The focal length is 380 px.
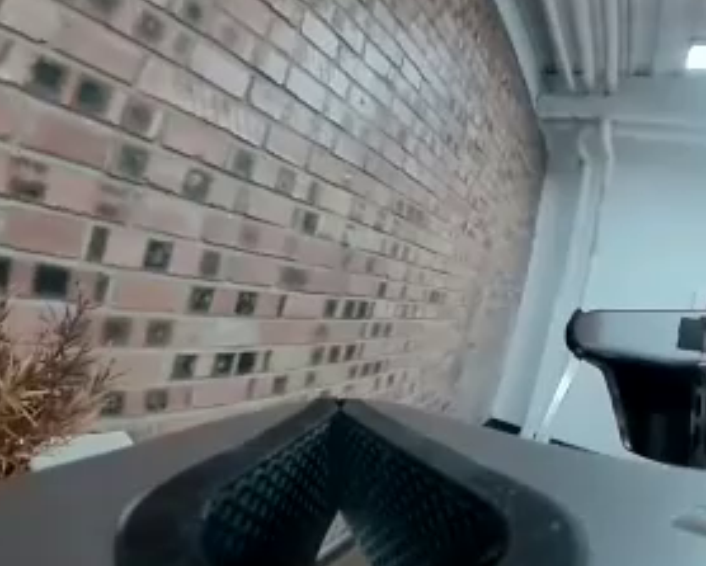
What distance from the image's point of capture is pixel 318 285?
0.848m

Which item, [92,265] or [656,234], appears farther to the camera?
[656,234]

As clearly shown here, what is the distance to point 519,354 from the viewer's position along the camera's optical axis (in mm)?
2999

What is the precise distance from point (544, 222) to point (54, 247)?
3276 millimetres

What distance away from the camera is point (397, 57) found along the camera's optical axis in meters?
0.879

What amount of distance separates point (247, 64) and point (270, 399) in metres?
0.669

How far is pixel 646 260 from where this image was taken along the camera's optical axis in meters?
2.398

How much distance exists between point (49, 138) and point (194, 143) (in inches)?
8.18

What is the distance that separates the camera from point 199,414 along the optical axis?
2.177ft

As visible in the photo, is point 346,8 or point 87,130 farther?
point 346,8

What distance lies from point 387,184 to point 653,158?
2666mm

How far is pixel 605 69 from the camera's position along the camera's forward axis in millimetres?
1850

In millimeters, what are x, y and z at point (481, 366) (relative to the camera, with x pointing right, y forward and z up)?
(792, 2340, -529)

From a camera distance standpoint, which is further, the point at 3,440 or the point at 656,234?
the point at 656,234

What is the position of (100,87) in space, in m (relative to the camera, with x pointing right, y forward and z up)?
(-0.319, 0.384, 0.239)

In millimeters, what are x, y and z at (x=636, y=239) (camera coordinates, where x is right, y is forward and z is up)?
(2056, 2442, 253)

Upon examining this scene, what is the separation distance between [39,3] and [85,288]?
364 millimetres

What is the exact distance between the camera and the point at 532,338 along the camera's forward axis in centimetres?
296.3

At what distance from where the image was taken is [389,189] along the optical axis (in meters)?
0.996

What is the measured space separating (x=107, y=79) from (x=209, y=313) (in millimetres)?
396

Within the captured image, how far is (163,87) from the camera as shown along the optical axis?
1.480ft

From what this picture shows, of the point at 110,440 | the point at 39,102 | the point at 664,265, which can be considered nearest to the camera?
the point at 39,102

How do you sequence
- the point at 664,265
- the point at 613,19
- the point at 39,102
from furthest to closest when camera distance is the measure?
the point at 664,265
the point at 613,19
the point at 39,102
